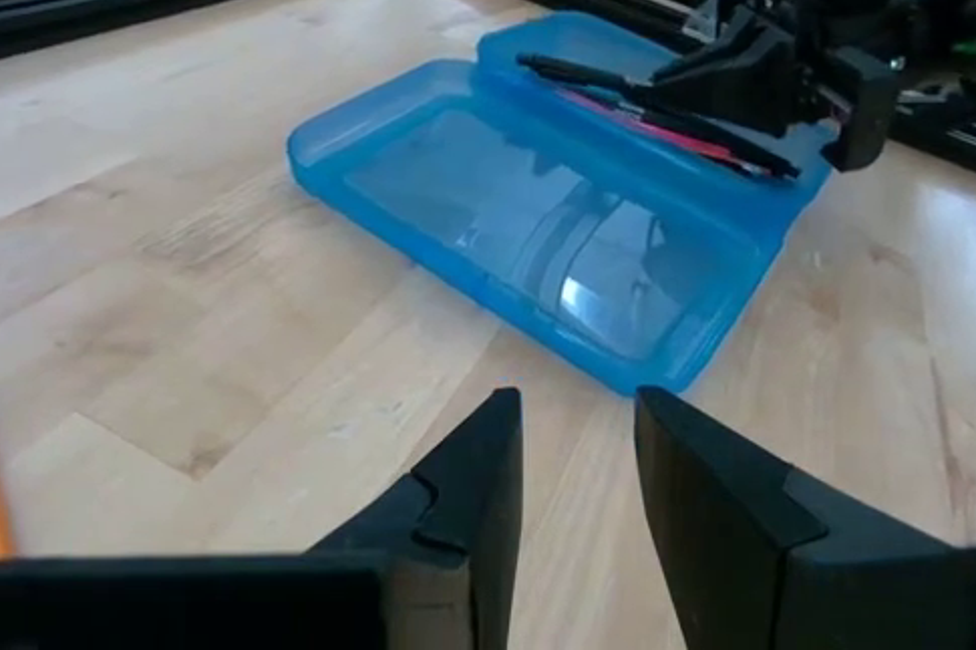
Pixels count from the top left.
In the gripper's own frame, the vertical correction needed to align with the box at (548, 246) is 0.030 metres down.
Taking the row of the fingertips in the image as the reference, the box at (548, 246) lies above it.
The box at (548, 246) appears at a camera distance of 0.316 metres.
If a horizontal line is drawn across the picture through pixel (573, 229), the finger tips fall below it.
